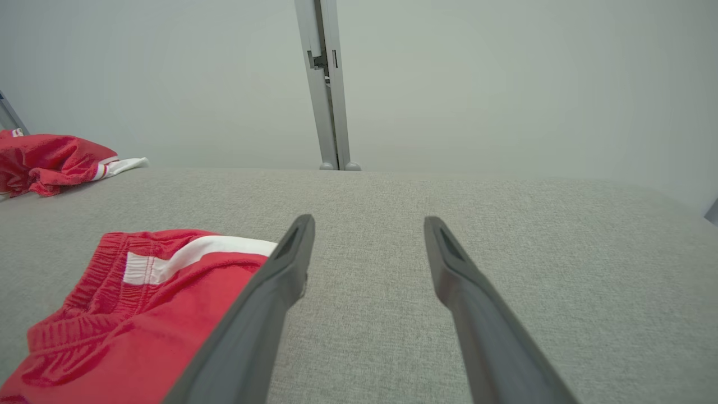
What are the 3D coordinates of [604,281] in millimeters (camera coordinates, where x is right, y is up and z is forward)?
(203, -66, 220)

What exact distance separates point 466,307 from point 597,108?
28.48 inches

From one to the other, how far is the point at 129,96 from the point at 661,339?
1048 mm

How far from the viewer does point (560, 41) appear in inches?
20.21

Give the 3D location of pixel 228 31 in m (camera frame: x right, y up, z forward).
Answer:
(-0.283, 0.372, 0.593)

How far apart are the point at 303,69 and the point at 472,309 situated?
653 millimetres

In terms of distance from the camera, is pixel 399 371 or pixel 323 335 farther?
pixel 323 335

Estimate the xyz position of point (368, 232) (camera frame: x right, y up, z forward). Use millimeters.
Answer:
(11, -32, 283)

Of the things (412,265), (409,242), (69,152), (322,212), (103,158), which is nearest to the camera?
(412,265)

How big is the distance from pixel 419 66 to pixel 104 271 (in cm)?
59.7

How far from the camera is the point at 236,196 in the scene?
0.363 m

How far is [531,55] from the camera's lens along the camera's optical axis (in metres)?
0.535

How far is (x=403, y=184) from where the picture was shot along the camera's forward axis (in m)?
0.367

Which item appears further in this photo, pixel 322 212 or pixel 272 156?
pixel 272 156

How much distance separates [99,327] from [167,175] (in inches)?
13.78

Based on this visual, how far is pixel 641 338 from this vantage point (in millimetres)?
180

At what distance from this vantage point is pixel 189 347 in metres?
0.151

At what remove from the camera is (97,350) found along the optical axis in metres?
0.148

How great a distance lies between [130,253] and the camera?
0.678 ft

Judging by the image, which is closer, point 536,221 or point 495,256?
point 495,256

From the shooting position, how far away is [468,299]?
72 mm

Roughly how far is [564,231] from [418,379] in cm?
21.1

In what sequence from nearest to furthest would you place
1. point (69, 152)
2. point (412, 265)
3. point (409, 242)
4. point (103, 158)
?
1. point (412, 265)
2. point (409, 242)
3. point (69, 152)
4. point (103, 158)
